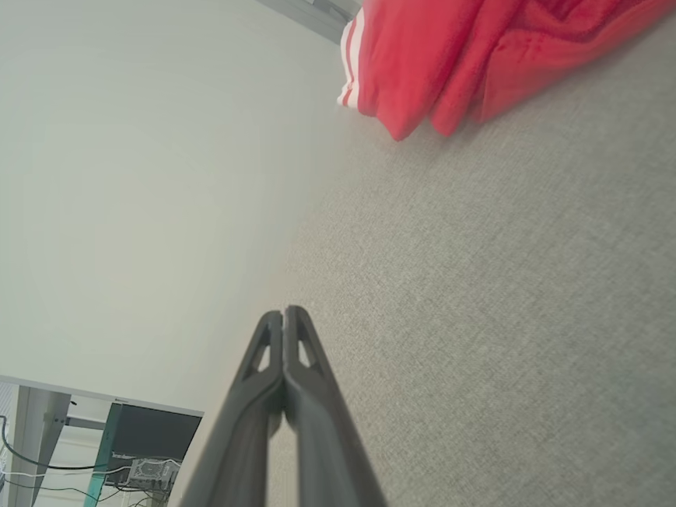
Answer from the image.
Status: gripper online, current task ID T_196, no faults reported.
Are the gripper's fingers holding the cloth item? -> No, the gripper's fingers are not holding it.
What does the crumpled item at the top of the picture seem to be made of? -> Soft fabric
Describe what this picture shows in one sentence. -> A dark gripper reaches over a grey surface with a crumpled red cloth item with white stripes near the top, beside a pale panel, with some cables and equipment at the lower left.
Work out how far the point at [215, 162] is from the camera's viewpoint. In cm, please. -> 67.1
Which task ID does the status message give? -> T_196
